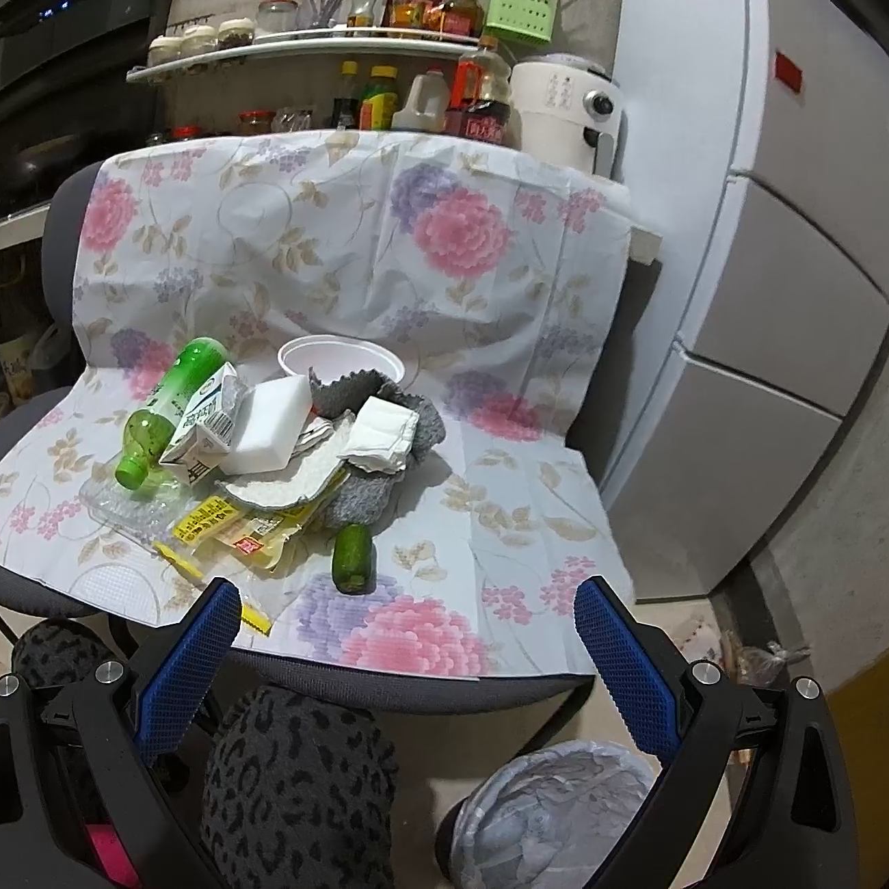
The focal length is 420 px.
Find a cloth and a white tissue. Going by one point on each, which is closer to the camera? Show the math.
Cloth: at (300, 773), depth ≈ 24.1 cm
White tissue: at (380, 440), depth ≈ 36.8 cm
Compare the depths: 24.1 < 36.8
Answer: cloth
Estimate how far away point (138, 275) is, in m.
0.440
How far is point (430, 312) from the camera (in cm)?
48.6
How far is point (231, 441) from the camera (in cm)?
34.1
